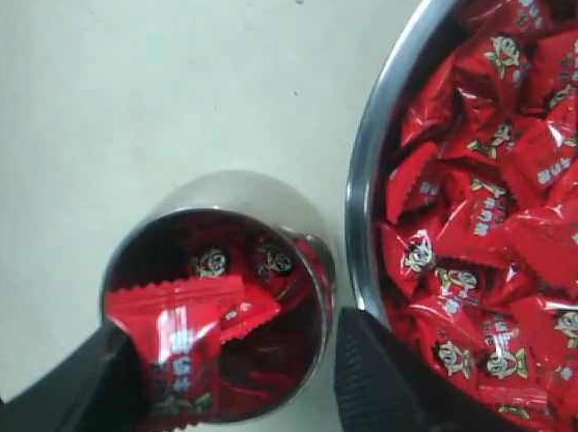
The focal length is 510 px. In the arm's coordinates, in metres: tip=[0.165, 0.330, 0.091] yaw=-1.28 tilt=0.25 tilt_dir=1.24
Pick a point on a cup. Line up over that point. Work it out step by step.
Cup: at (226, 194)
Spot straight below the gripper: (241, 344)
Offset right in the picture ≈ -0.015 m
Offset up in the picture ≈ 0.026 m
Picture right, in the arm's axes = (cos(yaw), sin(yaw)) = (cos(-1.28), sin(-1.28)) = (0.287, -0.958)
Picture up, in the arm's axes = (-sin(yaw), cos(yaw)) = (0.958, 0.287)
Move = offset right × picture right + offset up × picture up = -0.015 × (0.287, -0.958) + 0.026 × (0.958, 0.287) = (0.021, 0.022) m
Target = tip + move = (0.165, 0.330) + (0.021, 0.022) = (0.186, 0.352) m
Length of the move = √(0.021² + 0.022²) = 0.030 m
Lined up before the move (within 0.02 m)? 0.030 ≥ 0.02, so no
